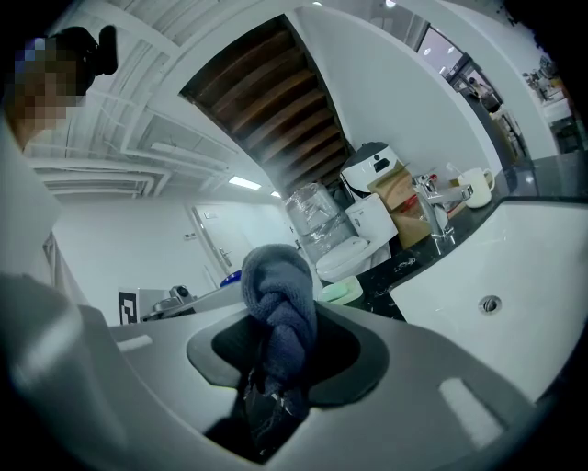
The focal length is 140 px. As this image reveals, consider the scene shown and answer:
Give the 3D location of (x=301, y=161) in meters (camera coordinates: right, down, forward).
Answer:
(0.152, -1.094, 2.029)

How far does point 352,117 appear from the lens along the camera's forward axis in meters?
1.332

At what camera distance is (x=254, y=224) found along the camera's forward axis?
335.0cm

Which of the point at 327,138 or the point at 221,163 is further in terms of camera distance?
the point at 221,163

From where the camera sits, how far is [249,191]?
3.941m

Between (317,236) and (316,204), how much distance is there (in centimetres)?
31.7

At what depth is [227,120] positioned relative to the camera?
1.252 m

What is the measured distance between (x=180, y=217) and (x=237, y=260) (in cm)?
114.9

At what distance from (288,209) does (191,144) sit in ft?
5.566

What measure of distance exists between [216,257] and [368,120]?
2.657 m

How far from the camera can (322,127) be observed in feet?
5.362

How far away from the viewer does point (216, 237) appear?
2.140 metres

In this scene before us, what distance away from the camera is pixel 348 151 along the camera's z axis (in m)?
1.912

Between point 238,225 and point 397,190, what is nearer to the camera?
point 397,190

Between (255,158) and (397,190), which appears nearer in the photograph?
(397,190)

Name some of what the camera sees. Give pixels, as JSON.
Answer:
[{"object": "cloth", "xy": [278, 308]}]

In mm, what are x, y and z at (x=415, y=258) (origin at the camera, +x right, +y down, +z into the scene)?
(304, 67, 272)

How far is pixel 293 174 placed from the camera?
6.927 ft
